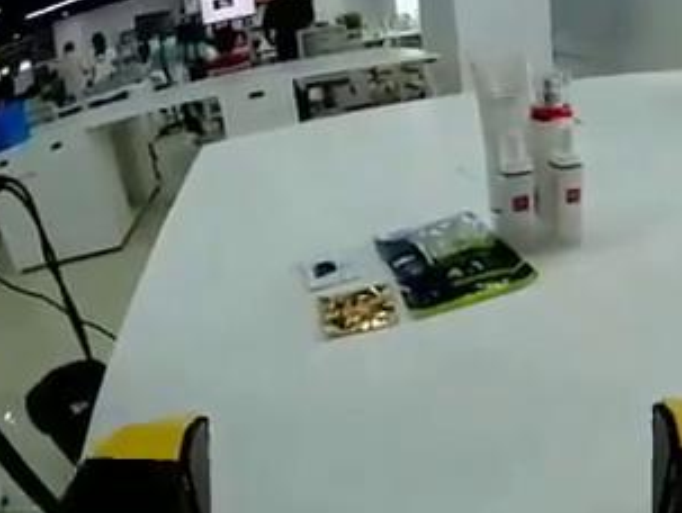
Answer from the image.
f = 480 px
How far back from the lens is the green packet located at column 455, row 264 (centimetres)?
It's 41.9 cm away.
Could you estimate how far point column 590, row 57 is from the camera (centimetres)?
Somewhere near 293.0 cm.
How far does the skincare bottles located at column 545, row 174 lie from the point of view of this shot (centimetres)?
Looks like 39.5 cm.
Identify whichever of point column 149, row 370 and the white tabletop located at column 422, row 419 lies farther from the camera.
Point column 149, row 370 is farther.
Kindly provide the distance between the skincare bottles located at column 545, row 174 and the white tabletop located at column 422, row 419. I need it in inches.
That's roughly 9.9 in.
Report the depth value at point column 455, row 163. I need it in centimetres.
The depth is 67.4 cm.
